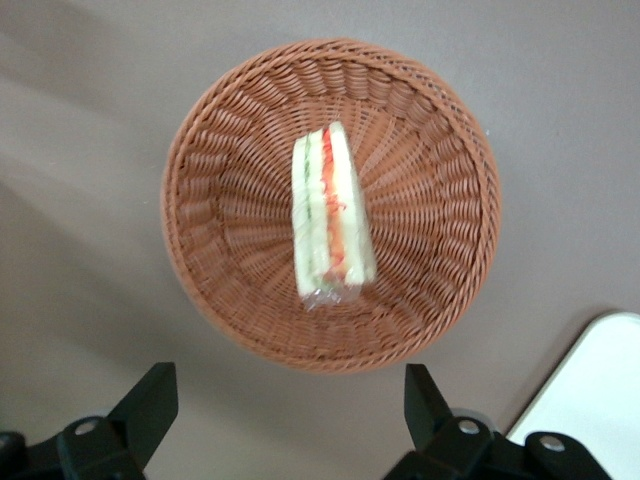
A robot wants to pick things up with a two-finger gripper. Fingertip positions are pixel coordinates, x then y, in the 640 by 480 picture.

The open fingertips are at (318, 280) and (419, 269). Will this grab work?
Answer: No

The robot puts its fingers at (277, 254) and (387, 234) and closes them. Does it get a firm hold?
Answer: Yes

